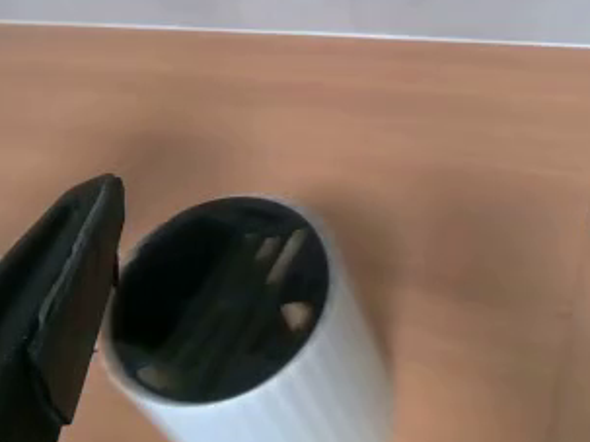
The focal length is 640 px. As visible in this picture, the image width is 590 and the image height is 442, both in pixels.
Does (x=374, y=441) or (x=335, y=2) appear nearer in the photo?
(x=374, y=441)

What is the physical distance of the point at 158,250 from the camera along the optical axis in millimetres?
415

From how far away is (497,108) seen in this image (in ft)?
2.214

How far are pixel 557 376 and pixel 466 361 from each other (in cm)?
6.8

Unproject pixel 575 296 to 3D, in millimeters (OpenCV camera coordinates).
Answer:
(228, 62, 506)

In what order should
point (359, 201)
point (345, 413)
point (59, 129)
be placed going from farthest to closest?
point (59, 129)
point (359, 201)
point (345, 413)

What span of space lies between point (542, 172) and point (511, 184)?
3.3cm

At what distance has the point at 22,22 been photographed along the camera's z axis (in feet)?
3.343

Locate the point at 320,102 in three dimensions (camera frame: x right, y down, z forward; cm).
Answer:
(3.1, -14.3, 76.4)

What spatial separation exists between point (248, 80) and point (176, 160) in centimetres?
15.1

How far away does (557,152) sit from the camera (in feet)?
2.002

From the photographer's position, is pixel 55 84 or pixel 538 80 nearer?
pixel 538 80

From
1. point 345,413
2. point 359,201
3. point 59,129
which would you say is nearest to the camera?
point 345,413

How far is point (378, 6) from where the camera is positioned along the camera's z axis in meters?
0.729

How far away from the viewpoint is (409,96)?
0.727 meters

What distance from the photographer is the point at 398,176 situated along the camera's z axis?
2.136ft

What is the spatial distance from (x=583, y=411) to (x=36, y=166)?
27.73 inches

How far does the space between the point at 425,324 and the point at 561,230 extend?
0.149 meters

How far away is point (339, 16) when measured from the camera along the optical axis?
2.505 feet

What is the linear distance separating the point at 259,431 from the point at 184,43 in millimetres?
664

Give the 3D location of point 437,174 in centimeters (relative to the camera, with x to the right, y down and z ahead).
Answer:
(14.4, -4.7, 63.9)

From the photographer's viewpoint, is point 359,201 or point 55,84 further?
point 55,84

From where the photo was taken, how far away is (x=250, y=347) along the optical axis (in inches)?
14.52
